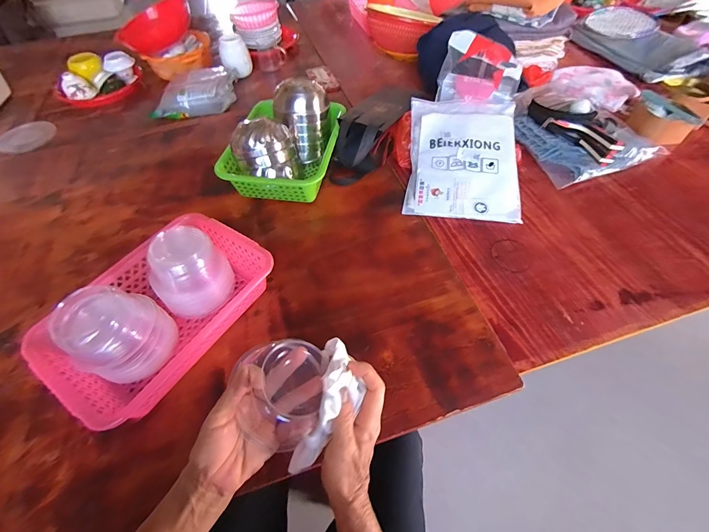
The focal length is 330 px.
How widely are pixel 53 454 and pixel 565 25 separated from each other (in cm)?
143.7

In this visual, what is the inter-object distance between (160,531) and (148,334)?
248mm

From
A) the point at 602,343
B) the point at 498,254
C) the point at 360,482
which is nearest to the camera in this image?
the point at 360,482

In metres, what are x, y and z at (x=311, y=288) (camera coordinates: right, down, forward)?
(-0.075, 0.038, 0.580)

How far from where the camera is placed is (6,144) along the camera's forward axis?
914 mm

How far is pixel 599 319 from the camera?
531mm

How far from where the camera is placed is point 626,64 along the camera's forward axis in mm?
1065

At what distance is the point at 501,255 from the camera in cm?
60.7

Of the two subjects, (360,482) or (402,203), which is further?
(402,203)

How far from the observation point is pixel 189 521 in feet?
1.019

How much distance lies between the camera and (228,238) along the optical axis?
566mm

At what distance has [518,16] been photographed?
914mm

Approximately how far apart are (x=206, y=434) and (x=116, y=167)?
764 millimetres

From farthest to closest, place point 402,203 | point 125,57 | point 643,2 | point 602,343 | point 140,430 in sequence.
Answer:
point 643,2
point 125,57
point 402,203
point 602,343
point 140,430

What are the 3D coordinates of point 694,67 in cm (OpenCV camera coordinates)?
(95.7, -56.0, 94.4)

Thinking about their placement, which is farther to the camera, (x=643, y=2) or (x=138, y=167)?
(x=643, y=2)

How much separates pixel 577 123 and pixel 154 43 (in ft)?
4.028

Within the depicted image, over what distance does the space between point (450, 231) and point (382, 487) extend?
0.443m

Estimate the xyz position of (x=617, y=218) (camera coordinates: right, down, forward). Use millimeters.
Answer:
(513, -92, 653)

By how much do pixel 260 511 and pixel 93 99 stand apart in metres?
1.254

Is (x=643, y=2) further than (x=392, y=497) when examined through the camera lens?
Yes

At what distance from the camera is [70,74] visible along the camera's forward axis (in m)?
1.034

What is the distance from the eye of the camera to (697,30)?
3.672 ft
